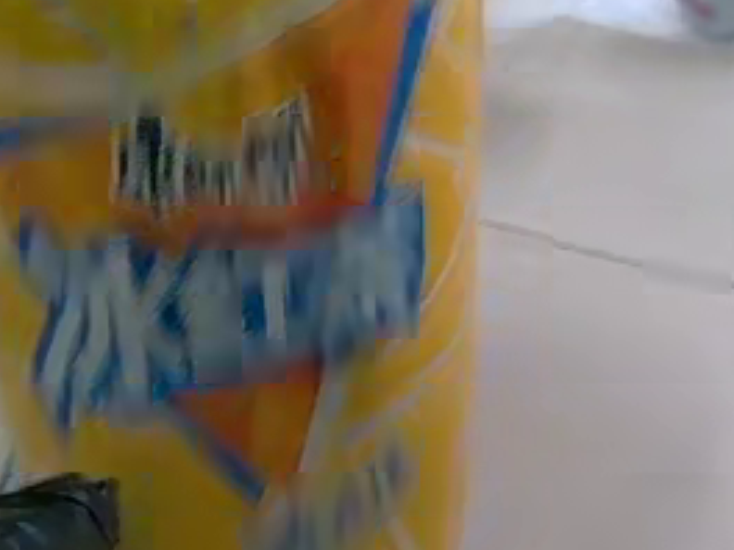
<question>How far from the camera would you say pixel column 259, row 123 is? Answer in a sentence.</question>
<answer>Looking through the camera, pixel column 259, row 123 is about 106 millimeters away.</answer>
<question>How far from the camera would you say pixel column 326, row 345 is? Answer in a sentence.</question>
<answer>Looking through the camera, pixel column 326, row 345 is about 120 millimeters away.</answer>
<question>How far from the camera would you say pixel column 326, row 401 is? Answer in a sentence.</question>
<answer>Looking through the camera, pixel column 326, row 401 is about 124 millimeters away.</answer>
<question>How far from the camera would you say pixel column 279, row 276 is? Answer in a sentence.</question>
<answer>Looking through the camera, pixel column 279, row 276 is about 114 millimeters away.</answer>
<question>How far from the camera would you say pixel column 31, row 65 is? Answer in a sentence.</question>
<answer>Looking through the camera, pixel column 31, row 65 is about 102 millimeters away.</answer>
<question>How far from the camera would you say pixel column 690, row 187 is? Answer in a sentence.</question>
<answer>Looking through the camera, pixel column 690, row 187 is about 256 millimeters away.</answer>
